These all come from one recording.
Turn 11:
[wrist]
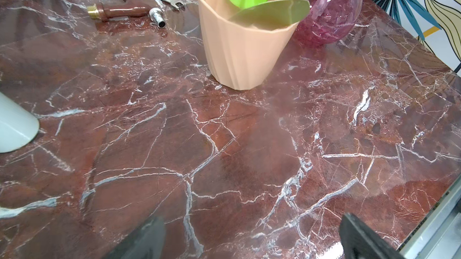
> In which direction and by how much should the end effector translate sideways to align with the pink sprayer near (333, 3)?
right by 0.164 m
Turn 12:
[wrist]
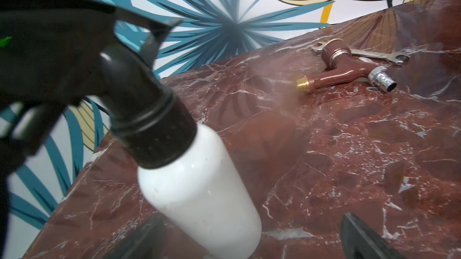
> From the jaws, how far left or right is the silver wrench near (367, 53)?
right by 0.185 m
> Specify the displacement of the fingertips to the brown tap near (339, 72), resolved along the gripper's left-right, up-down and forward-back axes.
right by 0.121 m; up by 0.025 m; forward by 0.189 m
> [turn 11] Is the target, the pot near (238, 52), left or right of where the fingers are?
left
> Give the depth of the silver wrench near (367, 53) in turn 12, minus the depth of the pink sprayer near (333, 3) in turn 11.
-0.074 m
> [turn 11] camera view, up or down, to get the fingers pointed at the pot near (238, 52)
up
